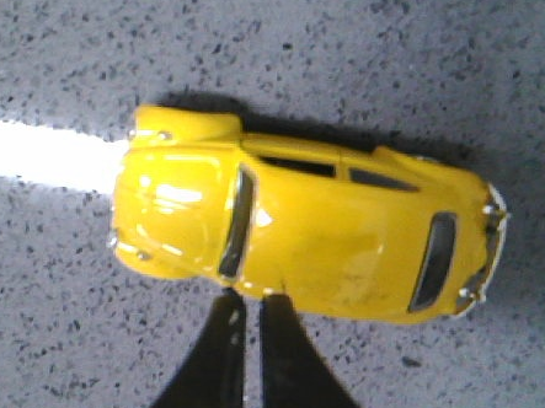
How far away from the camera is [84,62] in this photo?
17.6 cm

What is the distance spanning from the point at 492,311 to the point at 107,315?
12.2 centimetres

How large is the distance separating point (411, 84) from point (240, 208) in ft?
0.218

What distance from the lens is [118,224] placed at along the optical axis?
16.8 cm

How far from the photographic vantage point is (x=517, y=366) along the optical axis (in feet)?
0.651

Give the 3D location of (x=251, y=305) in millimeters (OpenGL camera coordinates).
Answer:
(-7, -32, -192)

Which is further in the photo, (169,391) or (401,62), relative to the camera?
(401,62)

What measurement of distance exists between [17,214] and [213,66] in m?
0.077

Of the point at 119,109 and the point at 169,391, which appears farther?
the point at 119,109

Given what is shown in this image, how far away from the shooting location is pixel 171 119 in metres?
0.160

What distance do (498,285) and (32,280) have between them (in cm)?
14.6

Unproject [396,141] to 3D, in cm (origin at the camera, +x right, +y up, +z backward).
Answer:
(3.7, 1.9, -18.2)

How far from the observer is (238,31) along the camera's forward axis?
174 millimetres

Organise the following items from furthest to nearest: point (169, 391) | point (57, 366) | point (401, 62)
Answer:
1. point (57, 366)
2. point (401, 62)
3. point (169, 391)

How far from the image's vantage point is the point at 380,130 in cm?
18.1

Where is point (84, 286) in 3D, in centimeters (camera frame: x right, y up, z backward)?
(-6.0, -2.7, -19.2)

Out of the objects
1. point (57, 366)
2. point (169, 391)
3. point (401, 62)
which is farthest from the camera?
point (57, 366)

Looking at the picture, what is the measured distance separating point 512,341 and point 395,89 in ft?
0.288

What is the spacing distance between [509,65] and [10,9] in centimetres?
14.7

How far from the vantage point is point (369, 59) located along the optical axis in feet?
0.579

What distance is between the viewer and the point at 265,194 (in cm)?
14.8

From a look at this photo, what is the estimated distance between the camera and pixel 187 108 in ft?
0.589

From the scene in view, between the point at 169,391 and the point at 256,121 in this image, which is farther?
the point at 256,121
